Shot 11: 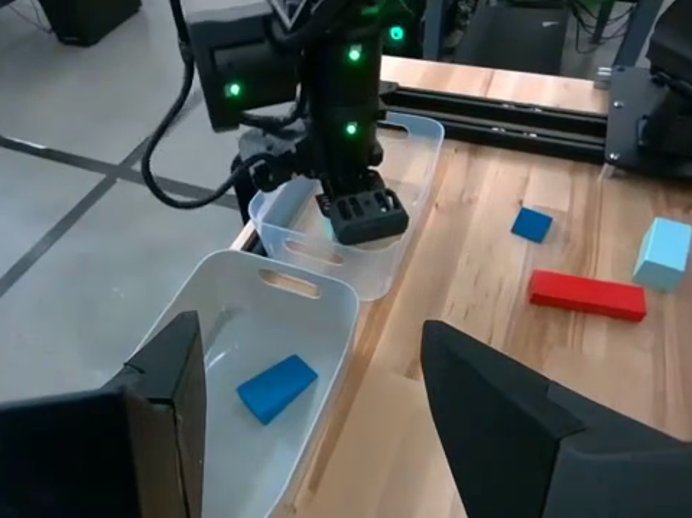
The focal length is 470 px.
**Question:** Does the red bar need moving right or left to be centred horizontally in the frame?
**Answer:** Left

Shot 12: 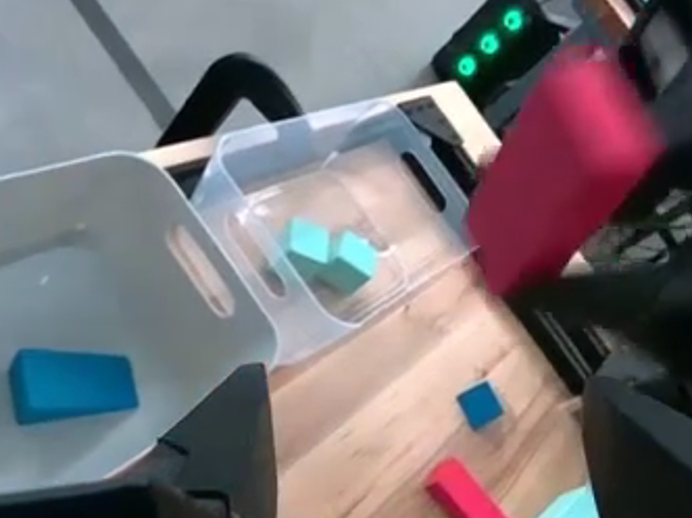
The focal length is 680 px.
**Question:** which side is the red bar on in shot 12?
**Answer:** Right

